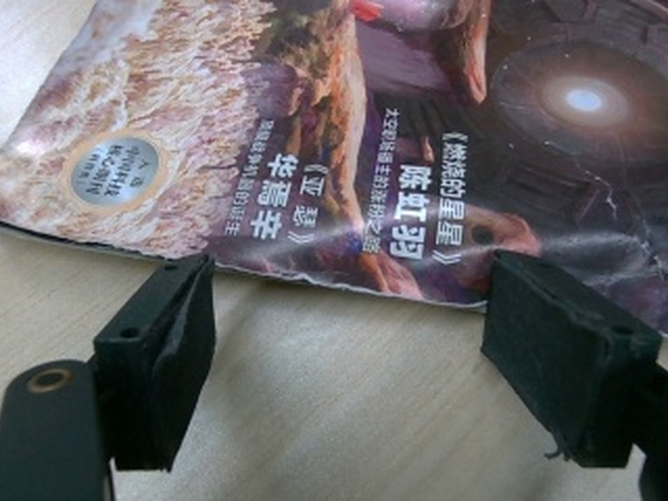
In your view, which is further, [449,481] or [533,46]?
[533,46]

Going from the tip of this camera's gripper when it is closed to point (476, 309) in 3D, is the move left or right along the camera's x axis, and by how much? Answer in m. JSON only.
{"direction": "right", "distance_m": 0.029}

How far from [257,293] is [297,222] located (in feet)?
0.068

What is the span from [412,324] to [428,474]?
0.106 feet

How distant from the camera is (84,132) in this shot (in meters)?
0.129

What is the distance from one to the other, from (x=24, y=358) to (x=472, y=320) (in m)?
0.111

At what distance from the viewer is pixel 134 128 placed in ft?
0.424

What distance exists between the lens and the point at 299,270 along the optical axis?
0.107 meters

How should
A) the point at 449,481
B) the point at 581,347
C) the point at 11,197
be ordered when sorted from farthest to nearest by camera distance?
1. the point at 11,197
2. the point at 449,481
3. the point at 581,347

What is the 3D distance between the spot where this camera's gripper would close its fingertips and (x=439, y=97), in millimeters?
58

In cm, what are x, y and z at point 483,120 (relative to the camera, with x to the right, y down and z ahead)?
(4.0, -3.5, 12.4)

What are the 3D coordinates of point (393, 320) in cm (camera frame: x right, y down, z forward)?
(1.4, 1.7, 11.0)

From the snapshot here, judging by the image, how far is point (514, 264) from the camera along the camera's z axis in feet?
0.279

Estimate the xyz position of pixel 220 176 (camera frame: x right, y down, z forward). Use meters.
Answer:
(-0.030, -0.020, 0.119)

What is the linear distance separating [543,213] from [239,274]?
0.076m

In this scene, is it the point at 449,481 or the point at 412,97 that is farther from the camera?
the point at 412,97

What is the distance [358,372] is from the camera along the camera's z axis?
105 millimetres

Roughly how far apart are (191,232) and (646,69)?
0.132 m

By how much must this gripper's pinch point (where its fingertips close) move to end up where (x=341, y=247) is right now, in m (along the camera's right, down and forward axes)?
(-0.003, -0.008, -0.006)

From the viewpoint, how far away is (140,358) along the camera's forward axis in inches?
2.42

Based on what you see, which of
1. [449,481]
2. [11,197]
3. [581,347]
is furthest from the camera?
[11,197]

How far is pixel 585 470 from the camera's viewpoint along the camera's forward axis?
0.311ft

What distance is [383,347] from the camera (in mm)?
107

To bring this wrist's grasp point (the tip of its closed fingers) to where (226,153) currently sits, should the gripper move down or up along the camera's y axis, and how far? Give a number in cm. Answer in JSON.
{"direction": "up", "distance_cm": 3.4}

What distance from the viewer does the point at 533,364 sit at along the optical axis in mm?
78

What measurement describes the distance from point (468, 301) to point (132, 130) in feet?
0.339

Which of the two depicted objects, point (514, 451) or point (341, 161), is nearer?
point (514, 451)
